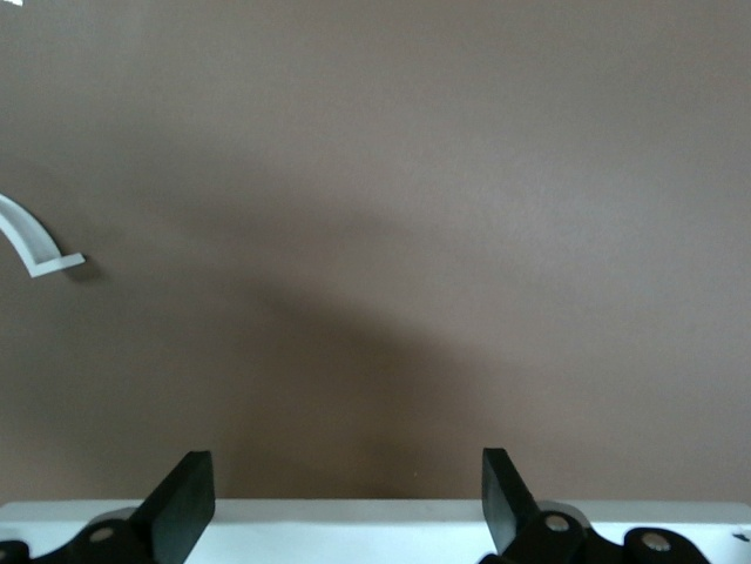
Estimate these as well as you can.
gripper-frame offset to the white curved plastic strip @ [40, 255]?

left 0.236 metres, up 0.071 metres and forward 0.169 metres

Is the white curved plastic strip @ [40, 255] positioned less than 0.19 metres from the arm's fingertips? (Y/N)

N

